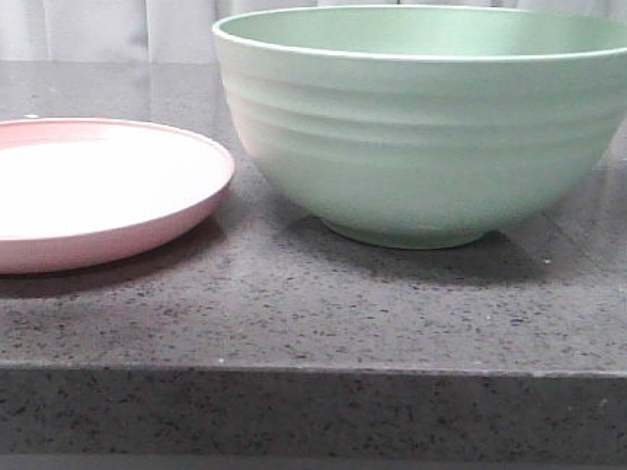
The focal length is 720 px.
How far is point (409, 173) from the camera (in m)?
0.278
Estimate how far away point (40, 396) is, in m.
0.257
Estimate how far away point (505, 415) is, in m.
0.255
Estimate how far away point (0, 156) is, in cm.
44.4
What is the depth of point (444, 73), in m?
0.254
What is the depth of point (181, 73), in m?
0.840
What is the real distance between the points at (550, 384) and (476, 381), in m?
0.026
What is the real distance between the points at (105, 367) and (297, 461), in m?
0.092
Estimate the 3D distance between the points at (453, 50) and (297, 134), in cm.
18.5
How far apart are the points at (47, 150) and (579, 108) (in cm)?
30.9
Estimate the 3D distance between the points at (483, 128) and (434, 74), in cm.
2.9
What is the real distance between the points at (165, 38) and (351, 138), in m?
0.599
